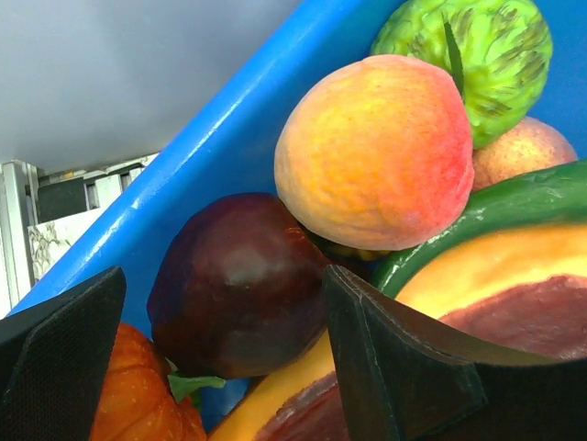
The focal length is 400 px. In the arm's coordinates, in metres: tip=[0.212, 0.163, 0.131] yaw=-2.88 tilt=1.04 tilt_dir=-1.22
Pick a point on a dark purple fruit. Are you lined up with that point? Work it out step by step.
Dark purple fruit: at (234, 305)
Spot straight below the gripper: (222, 274)
Offset right in the image ≈ 0.005 m
Offset up in the image ≈ -0.011 m
Image right, in the arm's axes = (cos(yaw), sin(yaw)) = (cos(-2.88), sin(-2.88)) = (-0.966, -0.259)
Image up, in the arm's axes = (-sin(yaw), cos(yaw)) = (0.259, -0.966)
Move = offset right × image right + offset up × image up = 0.005 × (-0.966, -0.259) + (-0.011) × (0.259, -0.966) = (-0.008, 0.009) m
Target = tip + move = (0.212, 0.163) + (-0.008, 0.009) = (0.204, 0.172) m
Distance to move = √((-0.008)² + 0.009²) = 0.012 m
Lined up (within 0.02 m)? 0.012 < 0.02, so yes
